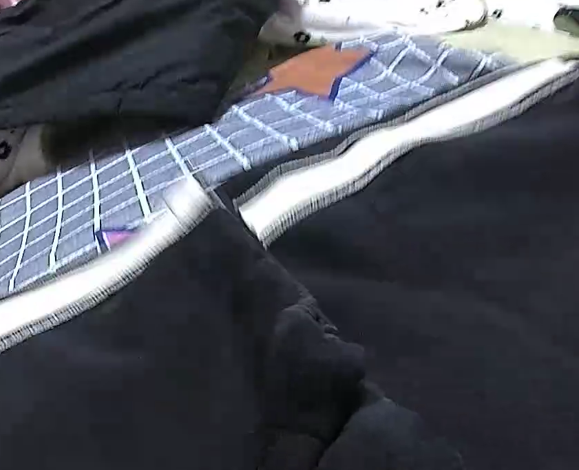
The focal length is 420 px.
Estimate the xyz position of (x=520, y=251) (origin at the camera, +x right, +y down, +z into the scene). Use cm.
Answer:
(10.7, 0.2, 17.7)

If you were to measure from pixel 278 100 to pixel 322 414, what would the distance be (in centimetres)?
40.4

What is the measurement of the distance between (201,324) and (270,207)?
92 millimetres

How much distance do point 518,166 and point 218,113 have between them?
0.329m

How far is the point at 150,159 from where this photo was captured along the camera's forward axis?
40.2 cm

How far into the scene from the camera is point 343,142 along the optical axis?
28.0 centimetres

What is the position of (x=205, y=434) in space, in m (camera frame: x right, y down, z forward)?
(-0.030, 0.069, 0.136)

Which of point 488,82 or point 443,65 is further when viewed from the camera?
point 443,65

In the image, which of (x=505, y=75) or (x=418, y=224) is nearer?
(x=418, y=224)

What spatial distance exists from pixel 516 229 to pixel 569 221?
0.032 meters

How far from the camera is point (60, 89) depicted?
1.343 ft

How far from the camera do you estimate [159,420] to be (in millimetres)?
142

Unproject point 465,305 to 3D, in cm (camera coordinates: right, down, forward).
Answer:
(7.2, 2.6, 16.1)

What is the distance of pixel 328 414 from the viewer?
111mm

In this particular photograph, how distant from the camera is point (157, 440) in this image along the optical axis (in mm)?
136

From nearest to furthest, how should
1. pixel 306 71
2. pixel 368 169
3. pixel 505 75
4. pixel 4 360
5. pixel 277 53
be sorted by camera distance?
pixel 4 360 < pixel 368 169 < pixel 505 75 < pixel 306 71 < pixel 277 53

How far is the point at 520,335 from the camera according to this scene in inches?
5.68

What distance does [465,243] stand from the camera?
0.616ft

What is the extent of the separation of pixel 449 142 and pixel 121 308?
210 mm

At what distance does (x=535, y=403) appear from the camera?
0.391 ft

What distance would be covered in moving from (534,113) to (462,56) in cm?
19.8

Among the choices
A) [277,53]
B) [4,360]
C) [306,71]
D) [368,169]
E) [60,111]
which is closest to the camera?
[4,360]
